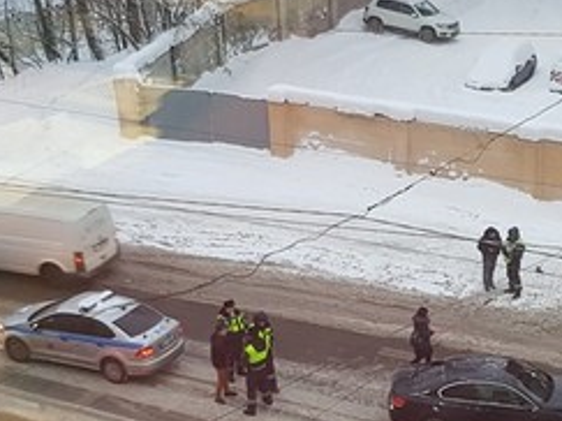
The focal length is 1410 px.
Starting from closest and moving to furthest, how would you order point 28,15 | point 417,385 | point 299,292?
1. point 417,385
2. point 299,292
3. point 28,15

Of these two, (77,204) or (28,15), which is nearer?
(77,204)

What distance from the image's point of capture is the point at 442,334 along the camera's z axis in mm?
24244

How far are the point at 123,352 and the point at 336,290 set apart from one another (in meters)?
5.23

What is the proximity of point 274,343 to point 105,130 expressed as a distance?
504 inches

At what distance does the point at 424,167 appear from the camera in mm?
31197

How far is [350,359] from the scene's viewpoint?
2353 centimetres

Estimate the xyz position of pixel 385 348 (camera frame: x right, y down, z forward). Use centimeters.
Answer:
(178, 235, 2389)

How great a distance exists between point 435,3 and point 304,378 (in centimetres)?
2835

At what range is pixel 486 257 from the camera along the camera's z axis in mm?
25662

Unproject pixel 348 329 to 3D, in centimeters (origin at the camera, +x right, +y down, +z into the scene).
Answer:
(118, 210, 2470)

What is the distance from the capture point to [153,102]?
34.9 meters

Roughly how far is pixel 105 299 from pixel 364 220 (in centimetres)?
754

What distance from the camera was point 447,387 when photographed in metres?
20.5

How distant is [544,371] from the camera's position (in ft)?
71.2

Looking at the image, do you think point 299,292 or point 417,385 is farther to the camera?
point 299,292

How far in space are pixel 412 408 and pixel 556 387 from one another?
2143mm

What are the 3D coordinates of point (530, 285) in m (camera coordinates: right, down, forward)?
(4.70, 1.42, 26.22)

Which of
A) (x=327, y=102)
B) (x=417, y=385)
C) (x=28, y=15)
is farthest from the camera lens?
(x=28, y=15)

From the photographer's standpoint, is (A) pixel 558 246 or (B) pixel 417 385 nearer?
(B) pixel 417 385

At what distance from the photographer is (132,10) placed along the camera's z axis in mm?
47175

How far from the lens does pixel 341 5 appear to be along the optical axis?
4637 centimetres

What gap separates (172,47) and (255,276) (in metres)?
11.9
